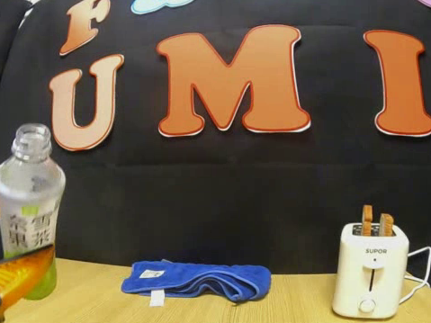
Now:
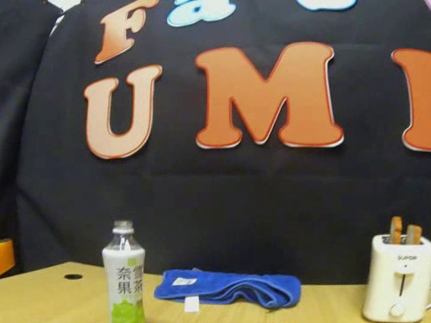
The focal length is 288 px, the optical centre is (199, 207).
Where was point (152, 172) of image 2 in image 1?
[116, 163]
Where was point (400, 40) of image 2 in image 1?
[374, 21]
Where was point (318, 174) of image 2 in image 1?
[284, 162]
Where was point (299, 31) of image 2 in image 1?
[265, 15]
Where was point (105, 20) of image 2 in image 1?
[71, 11]
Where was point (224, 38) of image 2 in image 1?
[187, 23]
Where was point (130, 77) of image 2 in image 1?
[94, 68]
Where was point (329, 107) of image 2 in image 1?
[295, 91]
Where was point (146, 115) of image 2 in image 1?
[109, 105]
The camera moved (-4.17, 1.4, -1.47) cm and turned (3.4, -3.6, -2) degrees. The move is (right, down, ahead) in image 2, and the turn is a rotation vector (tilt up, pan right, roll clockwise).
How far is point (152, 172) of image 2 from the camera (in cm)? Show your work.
Match in image 1: (116, 163)
Lens distortion: too large to triangulate
Depth ≈ 74.8 cm
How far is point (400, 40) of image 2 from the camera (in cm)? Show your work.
Match in image 1: (374, 21)
Lens distortion: too large to triangulate
Depth ≈ 45.3 cm
